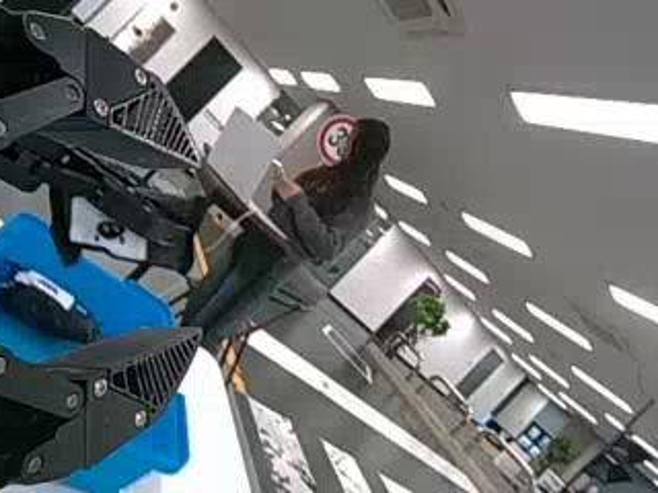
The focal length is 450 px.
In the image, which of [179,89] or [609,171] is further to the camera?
[179,89]

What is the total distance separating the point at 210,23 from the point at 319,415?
6.361 meters

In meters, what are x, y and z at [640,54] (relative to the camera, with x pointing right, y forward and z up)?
(1.482, 2.040, 0.916)

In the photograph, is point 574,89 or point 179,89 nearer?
point 574,89

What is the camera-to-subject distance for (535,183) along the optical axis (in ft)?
12.236

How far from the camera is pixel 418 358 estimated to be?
784.2cm

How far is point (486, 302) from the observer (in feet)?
25.484

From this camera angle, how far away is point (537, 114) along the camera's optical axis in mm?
2916

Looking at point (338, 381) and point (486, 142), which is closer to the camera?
point (486, 142)

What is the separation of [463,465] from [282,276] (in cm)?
551.5

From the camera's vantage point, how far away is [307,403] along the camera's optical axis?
12.006ft

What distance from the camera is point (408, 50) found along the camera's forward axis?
145.22 inches

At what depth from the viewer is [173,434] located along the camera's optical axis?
17.74 inches

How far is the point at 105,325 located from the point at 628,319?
16.161 feet

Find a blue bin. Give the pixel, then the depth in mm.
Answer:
(136,298), 645 mm

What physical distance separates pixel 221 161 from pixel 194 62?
658.5cm

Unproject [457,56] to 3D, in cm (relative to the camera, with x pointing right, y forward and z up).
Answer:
(94.6, 322.4, 139.8)

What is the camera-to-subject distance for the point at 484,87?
3.269m
